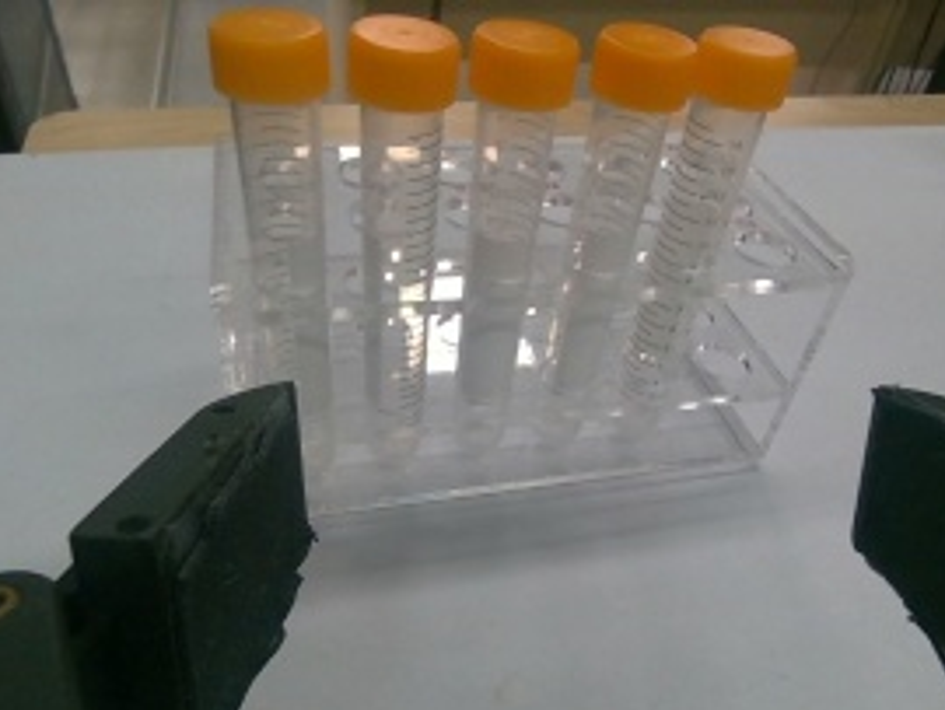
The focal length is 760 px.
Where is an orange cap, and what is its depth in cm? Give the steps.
Location: (271, 43)
Edges: (211, 55), (327, 55)
Apparent size = 327 - 211 = 116 px
Real size ~ 2.0 cm
Distance from the camera = focal length * real size / apparent size = 760 * 2.0 / 116 = 13.1 cm
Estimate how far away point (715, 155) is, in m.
0.167
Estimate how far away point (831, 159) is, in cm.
42.7
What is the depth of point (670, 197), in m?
0.180
